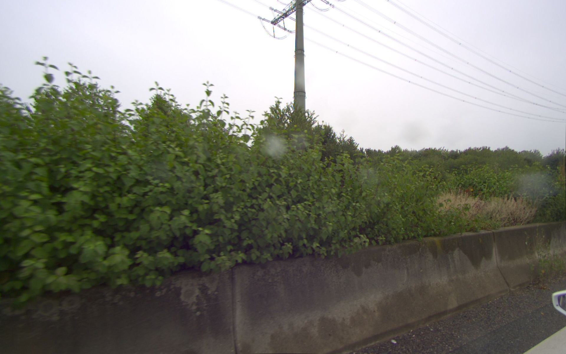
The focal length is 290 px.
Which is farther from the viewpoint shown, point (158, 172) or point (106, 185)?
point (158, 172)

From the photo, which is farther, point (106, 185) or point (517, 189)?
point (517, 189)

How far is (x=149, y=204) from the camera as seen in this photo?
6.58 feet

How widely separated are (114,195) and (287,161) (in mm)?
1530

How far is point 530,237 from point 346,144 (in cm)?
2685

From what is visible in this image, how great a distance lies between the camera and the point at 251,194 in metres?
2.49

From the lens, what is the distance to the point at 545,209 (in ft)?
18.1

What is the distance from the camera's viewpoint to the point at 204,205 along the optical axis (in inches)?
84.6

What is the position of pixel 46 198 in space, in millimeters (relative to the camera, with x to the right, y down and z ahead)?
(-1482, 117, 1801)

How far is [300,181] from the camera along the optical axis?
9.34ft

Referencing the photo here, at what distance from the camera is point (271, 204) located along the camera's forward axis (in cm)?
256

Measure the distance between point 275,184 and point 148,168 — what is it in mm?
1026

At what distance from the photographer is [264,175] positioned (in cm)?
261

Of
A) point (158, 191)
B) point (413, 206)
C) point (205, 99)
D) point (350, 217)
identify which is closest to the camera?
point (158, 191)

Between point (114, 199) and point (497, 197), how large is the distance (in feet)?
23.3

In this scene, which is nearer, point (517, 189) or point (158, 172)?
point (158, 172)

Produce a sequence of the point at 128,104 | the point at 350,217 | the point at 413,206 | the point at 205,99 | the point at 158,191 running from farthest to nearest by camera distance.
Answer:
the point at 413,206, the point at 350,217, the point at 205,99, the point at 128,104, the point at 158,191

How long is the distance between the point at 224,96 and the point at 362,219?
180cm

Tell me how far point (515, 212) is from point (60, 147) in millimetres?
6587

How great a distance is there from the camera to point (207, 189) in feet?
7.38

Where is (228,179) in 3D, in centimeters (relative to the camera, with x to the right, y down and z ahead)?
(-44, 0, 225)

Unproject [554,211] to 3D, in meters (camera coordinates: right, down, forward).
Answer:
(5.23, 0.59, 5.63)

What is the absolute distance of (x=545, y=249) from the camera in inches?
200
